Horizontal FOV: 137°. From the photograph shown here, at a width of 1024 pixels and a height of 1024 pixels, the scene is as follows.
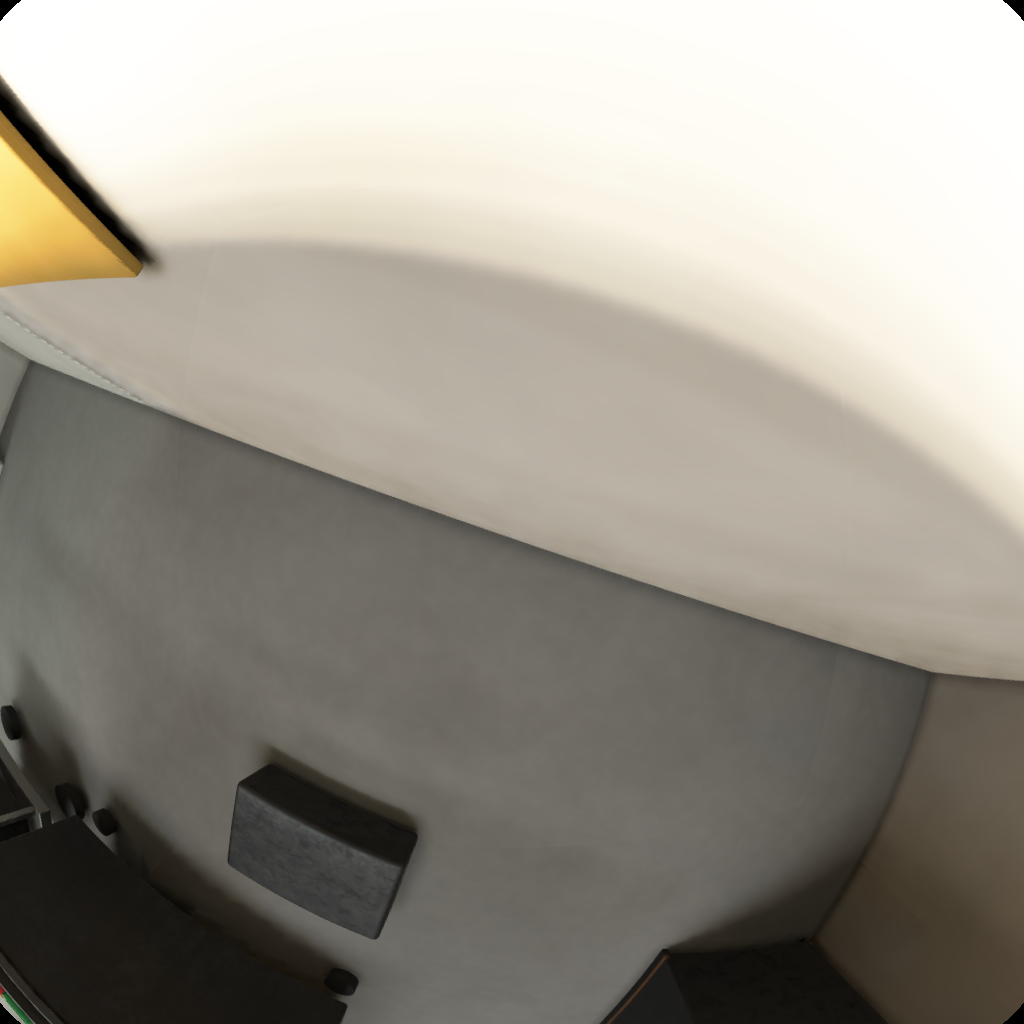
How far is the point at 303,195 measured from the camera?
11.9 centimetres

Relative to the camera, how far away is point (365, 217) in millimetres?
128

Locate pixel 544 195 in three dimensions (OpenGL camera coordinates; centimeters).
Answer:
(1.0, 9.3, -10.2)

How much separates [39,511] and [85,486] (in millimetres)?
418

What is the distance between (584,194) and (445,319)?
0.105m

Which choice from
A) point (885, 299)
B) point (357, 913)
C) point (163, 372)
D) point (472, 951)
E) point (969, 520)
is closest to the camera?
point (885, 299)

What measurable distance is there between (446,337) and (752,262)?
0.151 meters

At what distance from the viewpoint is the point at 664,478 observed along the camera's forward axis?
11.40 inches

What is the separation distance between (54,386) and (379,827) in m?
2.246

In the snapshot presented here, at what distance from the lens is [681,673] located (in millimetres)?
874

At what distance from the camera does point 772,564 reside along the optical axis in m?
0.397

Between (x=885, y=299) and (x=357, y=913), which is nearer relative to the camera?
(x=885, y=299)

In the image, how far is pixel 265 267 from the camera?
174 mm

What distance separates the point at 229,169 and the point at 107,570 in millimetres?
1486

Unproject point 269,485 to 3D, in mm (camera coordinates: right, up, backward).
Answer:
(-618, 68, -970)

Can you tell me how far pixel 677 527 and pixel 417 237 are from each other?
0.349 meters

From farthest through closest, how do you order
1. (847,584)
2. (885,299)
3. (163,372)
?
(163,372) → (847,584) → (885,299)

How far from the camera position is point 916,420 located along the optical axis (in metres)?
0.114

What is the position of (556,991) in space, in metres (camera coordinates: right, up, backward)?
(0.132, -1.417, -0.679)

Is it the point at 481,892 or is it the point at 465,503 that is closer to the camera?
the point at 465,503

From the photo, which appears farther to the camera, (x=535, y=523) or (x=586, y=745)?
(x=586, y=745)

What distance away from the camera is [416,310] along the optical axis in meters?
0.187

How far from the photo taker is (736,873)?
75.4 centimetres
